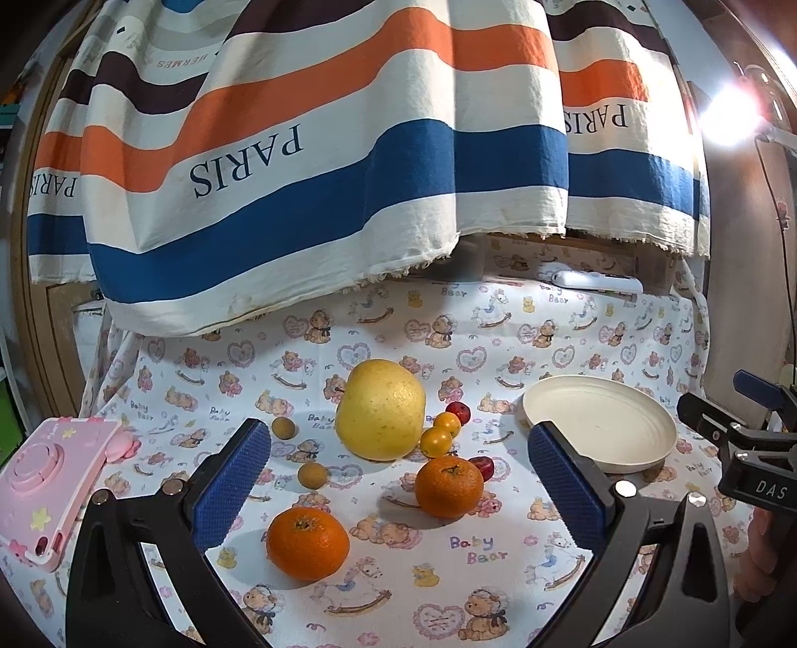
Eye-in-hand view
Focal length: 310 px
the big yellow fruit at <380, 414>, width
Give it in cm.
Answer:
That'd be about 6.8 centimetres.
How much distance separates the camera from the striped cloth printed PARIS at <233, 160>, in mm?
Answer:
Approximately 242 millimetres.
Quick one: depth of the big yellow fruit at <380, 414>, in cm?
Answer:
I'd say 22.7 centimetres.
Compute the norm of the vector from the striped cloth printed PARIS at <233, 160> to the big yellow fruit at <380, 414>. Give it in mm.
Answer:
About 282 millimetres apart.
